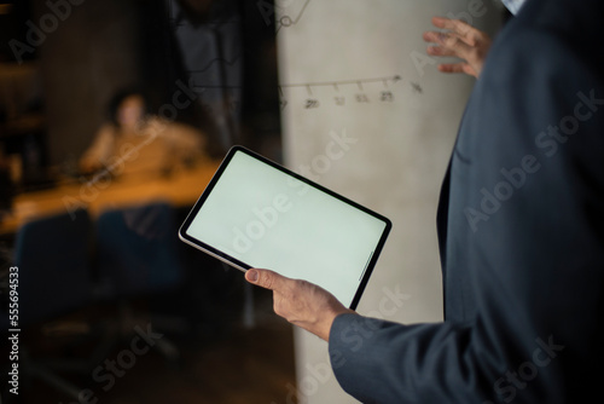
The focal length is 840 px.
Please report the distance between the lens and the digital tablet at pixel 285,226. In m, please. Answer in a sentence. I'd estimate 1.036 metres.
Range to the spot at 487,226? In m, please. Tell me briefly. 0.817 metres, roughly.
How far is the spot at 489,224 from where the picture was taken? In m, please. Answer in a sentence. It's 0.816 metres away.
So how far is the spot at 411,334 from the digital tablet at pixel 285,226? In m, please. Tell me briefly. Estimated: 0.236 metres.
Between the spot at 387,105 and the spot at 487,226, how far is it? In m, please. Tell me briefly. approx 0.530 metres
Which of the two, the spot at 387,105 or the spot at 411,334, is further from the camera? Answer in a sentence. The more distant is the spot at 387,105.
